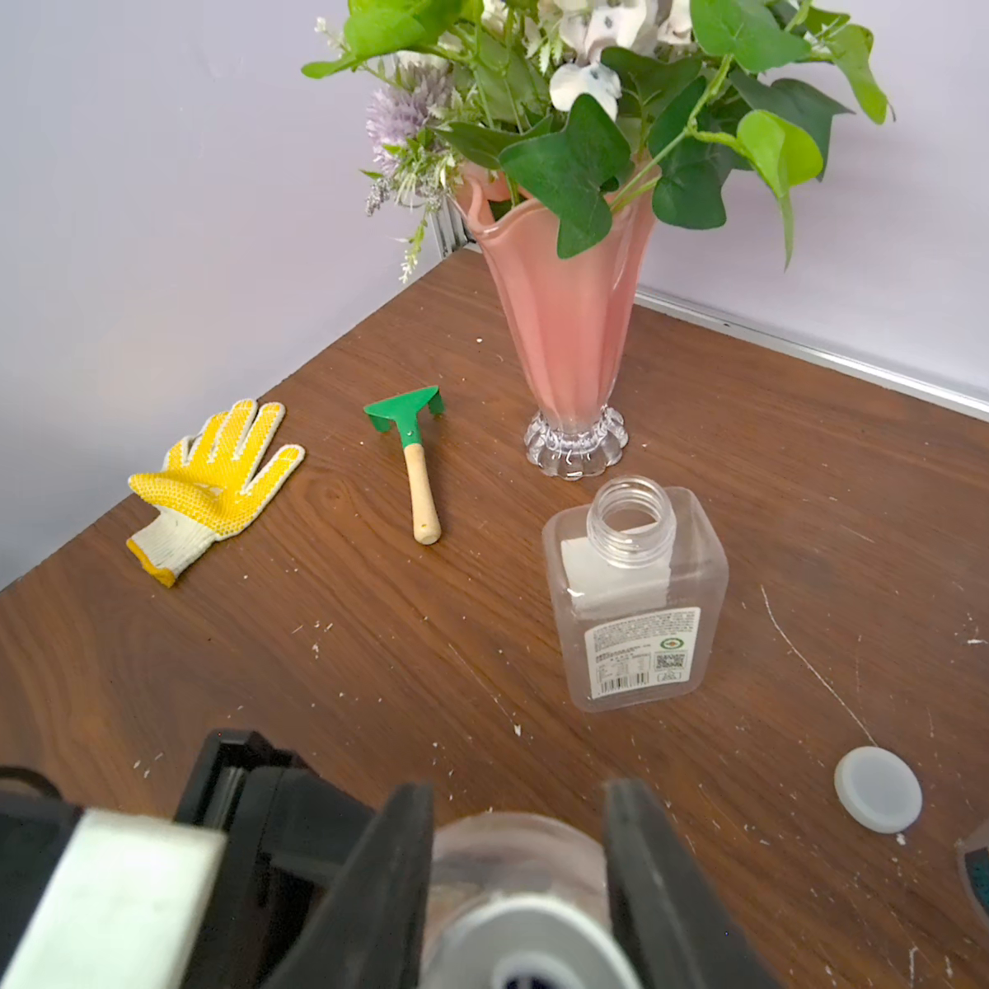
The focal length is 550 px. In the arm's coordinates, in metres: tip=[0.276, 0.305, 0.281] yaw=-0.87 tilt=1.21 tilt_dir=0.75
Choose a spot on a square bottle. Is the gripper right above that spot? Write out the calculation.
Square bottle: at (635, 616)
Going straight down, the gripper lands at: (564, 973)
Error right in the image: about 0.051 m
Error up in the image: about 0.124 m
Image right, in the arm's axes = (cos(yaw), sin(yaw)) = (cos(-0.87), sin(-0.87)) = (0.645, -0.764)
Image up, in the arm's axes = (-sin(yaw), cos(yaw)) = (0.764, 0.645)
Move = error right * image right + error up * image up = 0.051 * (0.645, -0.764) + 0.124 * (0.764, 0.645) = (0.128, 0.041) m
Target = tip + move = (0.276, 0.305) + (0.128, 0.041) = (0.404, 0.346) m
Distance to move = sqrt(0.128^2 + 0.041^2) = 0.134 m
Lined up (within 0.02 m)? 0.134 >= 0.02, so no
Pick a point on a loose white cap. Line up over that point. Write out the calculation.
Loose white cap: at (878, 789)
Going straight down, the gripper lands at: (564, 973)
Error right in the image: about 0.184 m
Error up in the image: about 0.076 m
Image right, in the arm's axes = (cos(yaw), sin(yaw)) = (cos(-0.87), sin(-0.87)) = (0.645, -0.764)
Image up, in the arm's axes = (-sin(yaw), cos(yaw)) = (0.764, 0.645)
Move = error right * image right + error up * image up = 0.184 * (0.645, -0.764) + 0.076 * (0.764, 0.645) = (0.177, -0.092) m
Target = tip + move = (0.276, 0.305) + (0.177, -0.092) = (0.453, 0.213) m
Distance to move = sqrt(0.177^2 + (-0.092)^2) = 0.199 m
Already lined up (within 0.02 m)? 0.199 >= 0.02, so no
